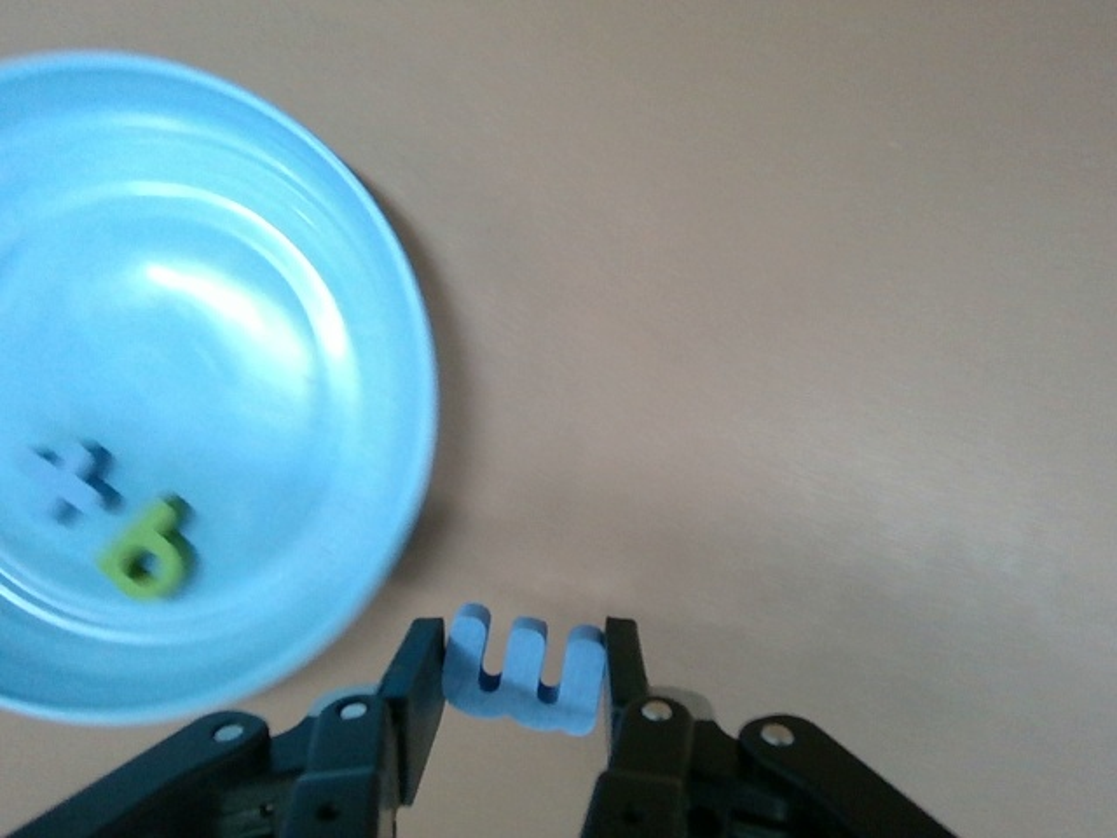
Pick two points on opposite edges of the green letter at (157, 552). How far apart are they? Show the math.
Actual size ≈ 2.5 cm
Edges: (130, 525), (184, 580)
Size in pixels = √((184 − 130)² + (580 − 525)²) = 77 px
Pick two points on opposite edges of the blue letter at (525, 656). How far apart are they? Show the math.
Actual size ≈ 2.2 cm
Edges: (514, 721), (533, 618)
Size in pixels = √((533 − 514)² + (721 − 618)²) = 105 px
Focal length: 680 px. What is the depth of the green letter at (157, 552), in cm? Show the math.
Distance = focal length × actual size ÷ size in pixels = 680 × 2.5 ÷ 77 = 22.1 cm
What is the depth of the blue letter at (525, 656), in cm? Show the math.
Distance = focal length × actual size ÷ size in pixels = 680 × 2.2 ÷ 105 = 14.2 cm
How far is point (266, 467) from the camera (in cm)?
22.1
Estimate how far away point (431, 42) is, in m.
0.224
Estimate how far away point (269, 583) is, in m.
0.218
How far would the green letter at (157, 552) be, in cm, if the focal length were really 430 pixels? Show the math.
Distance = focal length × actual size ÷ size in pixels = 430 × 2.5 ÷ 77 = 14.0 cm
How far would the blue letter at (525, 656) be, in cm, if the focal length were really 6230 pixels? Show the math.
Distance = focal length × actual size ÷ size in pixels = 6230 × 2.2 ÷ 105 = 130.5 cm
